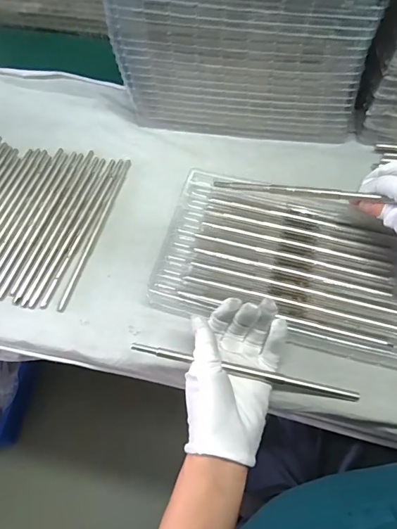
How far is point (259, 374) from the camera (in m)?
0.356
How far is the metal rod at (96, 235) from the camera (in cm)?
46.7
